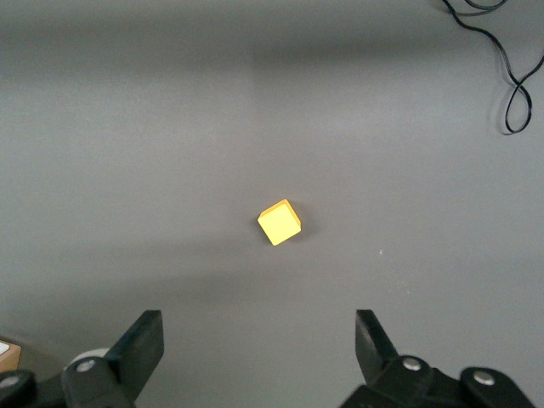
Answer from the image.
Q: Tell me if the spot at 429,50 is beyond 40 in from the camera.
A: No
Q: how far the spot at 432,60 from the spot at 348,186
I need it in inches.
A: 9.1 in
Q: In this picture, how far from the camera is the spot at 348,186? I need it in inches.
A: 21.4 in
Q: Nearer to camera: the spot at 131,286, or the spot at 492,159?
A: The spot at 492,159
